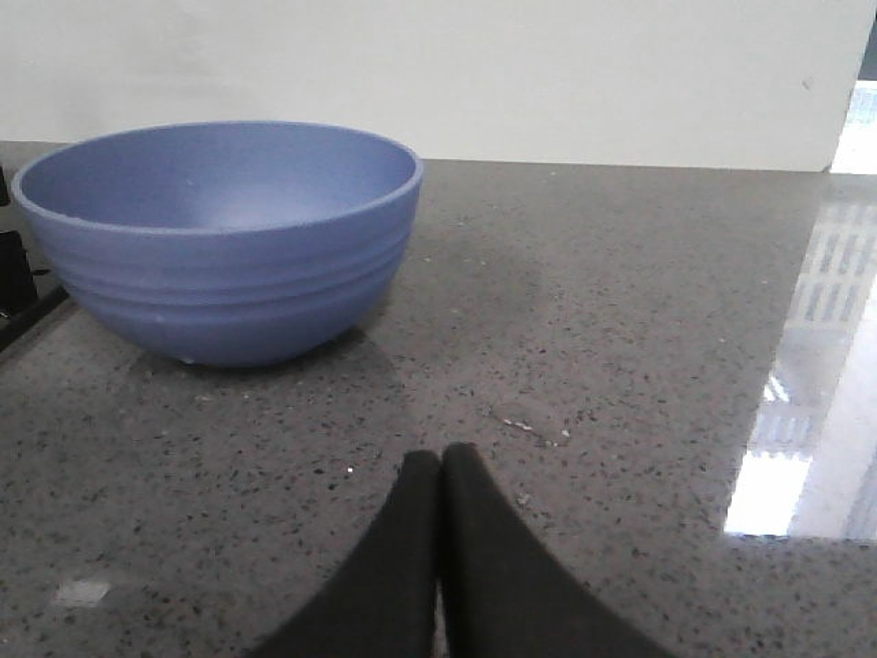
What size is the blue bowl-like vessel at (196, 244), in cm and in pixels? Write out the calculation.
Actual size ≈ 12.0 cm
Edge pixels: (40, 244), (404, 244)
Apparent size = 404 - 40 = 364 px
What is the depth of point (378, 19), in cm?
51.5
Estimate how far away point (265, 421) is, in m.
0.238
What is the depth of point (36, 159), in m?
0.255
